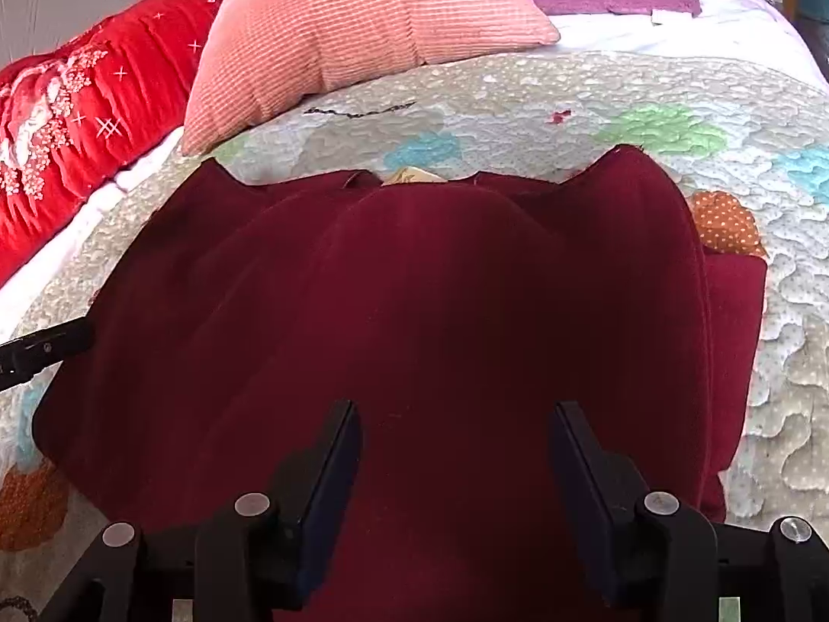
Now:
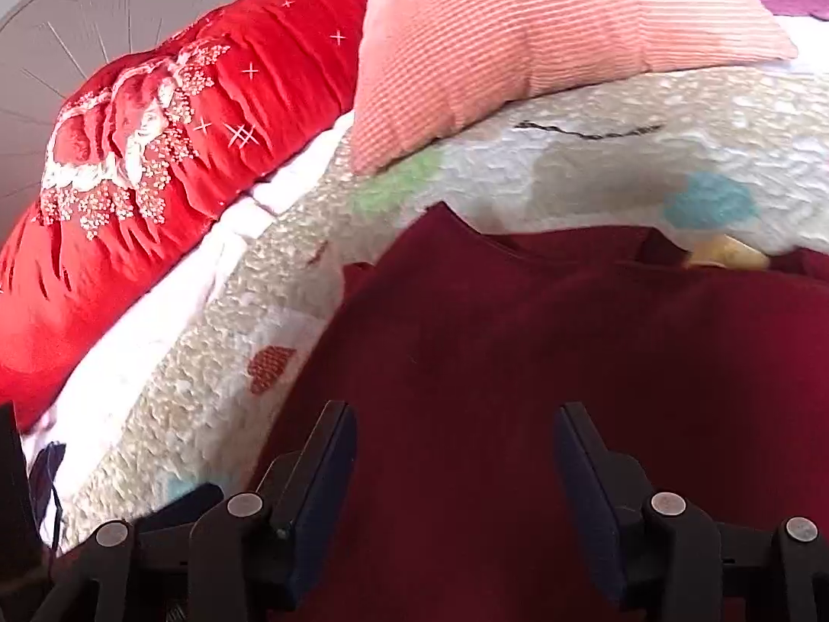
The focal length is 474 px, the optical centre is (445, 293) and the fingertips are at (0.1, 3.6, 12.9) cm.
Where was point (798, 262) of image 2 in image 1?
[471, 181]
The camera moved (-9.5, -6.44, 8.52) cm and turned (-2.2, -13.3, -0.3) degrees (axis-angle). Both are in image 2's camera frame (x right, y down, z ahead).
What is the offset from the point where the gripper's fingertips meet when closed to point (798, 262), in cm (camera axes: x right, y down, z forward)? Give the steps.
Same point in image 1: (471, 181)
Lens distortion: too large to triangulate
Depth by eye ≈ 19.0 cm
Right of the camera ≈ 17.9 cm
Down from the camera ≈ -1.6 cm
Offset = (right, down, depth) − fingertips = (17.9, -1.6, 19.0) − (0.1, 3.6, 12.9) = (17.8, -5.2, 6.1) cm
Would the fingertips close on that exact spot? no
